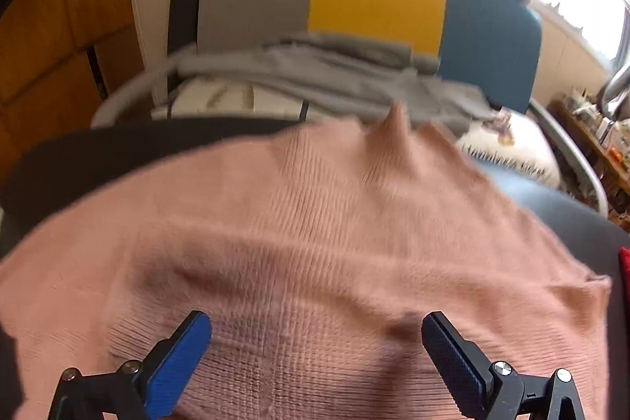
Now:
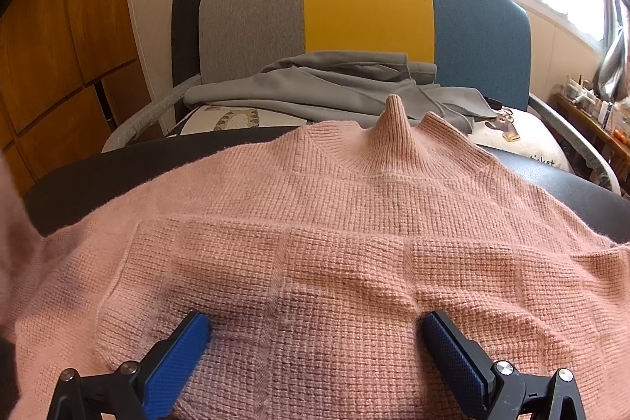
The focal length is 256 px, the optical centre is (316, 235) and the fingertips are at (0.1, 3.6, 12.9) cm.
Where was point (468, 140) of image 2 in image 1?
[464, 151]
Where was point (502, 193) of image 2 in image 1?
[490, 216]
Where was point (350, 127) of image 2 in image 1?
[350, 131]
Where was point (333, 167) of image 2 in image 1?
[331, 175]
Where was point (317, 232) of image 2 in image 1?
[316, 251]
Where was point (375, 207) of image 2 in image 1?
[370, 222]
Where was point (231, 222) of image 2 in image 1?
[234, 235]
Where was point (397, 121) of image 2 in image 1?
[398, 133]
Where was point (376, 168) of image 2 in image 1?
[372, 179]
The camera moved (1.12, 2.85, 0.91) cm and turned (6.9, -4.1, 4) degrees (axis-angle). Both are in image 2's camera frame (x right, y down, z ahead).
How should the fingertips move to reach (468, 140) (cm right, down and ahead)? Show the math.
In image 1: (464, 151)
Lens distortion: too large to triangulate
Estimated depth ≈ 19.8 cm
Right of the camera ≈ 14.4 cm
Down from the camera ≈ -9.0 cm
From the fingertips = (right, down, depth) − fingertips = (14.4, -9.0, 19.8) − (0.1, 3.6, 12.9) = (14.3, -12.6, 6.9) cm
Would closing now pinch that exact spot? no
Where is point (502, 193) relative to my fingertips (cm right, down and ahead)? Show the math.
In image 1: (490, 216)
Lens distortion: too large to triangulate
Estimated depth ≈ 16.2 cm
Right of the camera ≈ 14.9 cm
Down from the camera ≈ -3.3 cm
From the fingertips = (right, down, depth) − fingertips = (14.9, -3.3, 16.2) − (0.1, 3.6, 12.9) = (14.8, -6.9, 3.3) cm
Would closing now pinch that exact spot? no
